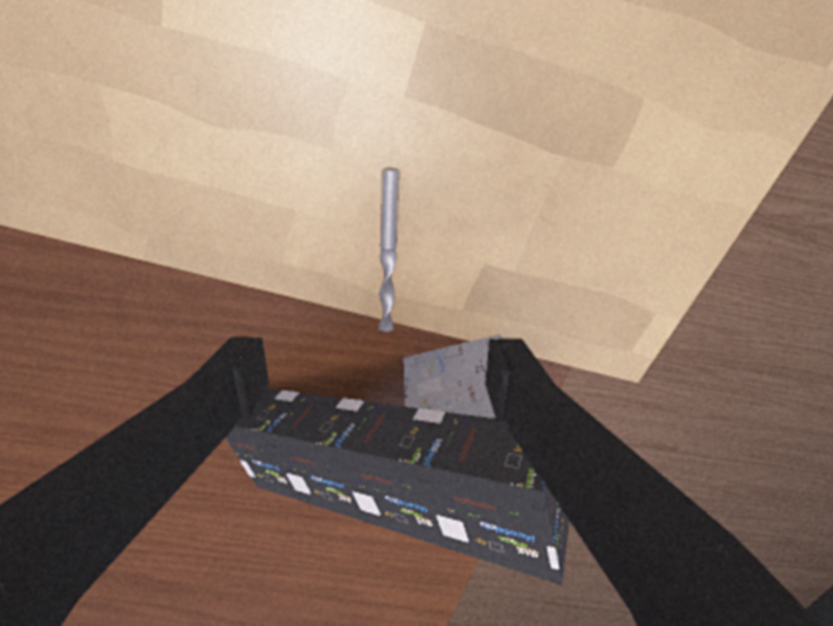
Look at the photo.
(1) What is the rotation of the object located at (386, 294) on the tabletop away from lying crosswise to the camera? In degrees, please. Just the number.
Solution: 86
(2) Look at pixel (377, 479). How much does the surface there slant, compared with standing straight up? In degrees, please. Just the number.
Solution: 63
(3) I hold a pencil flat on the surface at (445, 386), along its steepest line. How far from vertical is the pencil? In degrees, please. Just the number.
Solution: 0
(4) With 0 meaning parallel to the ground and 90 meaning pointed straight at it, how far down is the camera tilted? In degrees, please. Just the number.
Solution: 61
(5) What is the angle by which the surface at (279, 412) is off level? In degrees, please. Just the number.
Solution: 90
